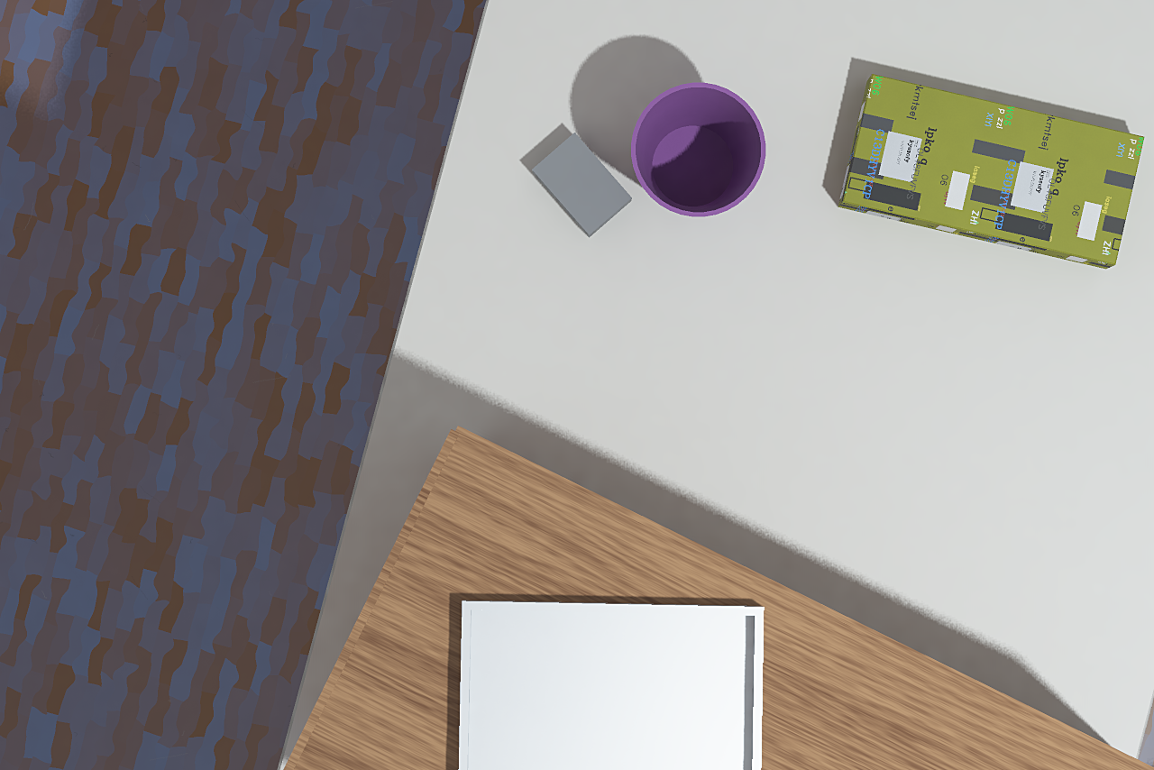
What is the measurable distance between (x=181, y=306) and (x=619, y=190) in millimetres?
935

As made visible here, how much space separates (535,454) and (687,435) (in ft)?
0.337

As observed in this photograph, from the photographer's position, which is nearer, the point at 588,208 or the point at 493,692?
the point at 493,692

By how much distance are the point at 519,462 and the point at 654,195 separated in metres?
0.281

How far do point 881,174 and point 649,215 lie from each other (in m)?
0.158

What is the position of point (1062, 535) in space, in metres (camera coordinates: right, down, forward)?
(0.325, 0.100, 2.032)

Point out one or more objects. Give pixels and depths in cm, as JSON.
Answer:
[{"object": "box", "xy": [991, 171], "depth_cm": 200.2}]

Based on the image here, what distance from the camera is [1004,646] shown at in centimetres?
202.9

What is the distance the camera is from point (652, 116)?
1.960 metres

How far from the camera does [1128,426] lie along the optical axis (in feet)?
6.674

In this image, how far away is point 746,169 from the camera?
6.504 feet

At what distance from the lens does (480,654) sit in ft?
5.638

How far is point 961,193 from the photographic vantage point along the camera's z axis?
6.567 ft

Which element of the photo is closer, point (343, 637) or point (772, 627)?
point (772, 627)

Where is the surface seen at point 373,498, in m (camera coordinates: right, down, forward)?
(-0.136, 0.076, 2.033)

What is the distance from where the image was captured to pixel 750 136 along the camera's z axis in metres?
1.965

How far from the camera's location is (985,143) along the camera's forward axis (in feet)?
6.571
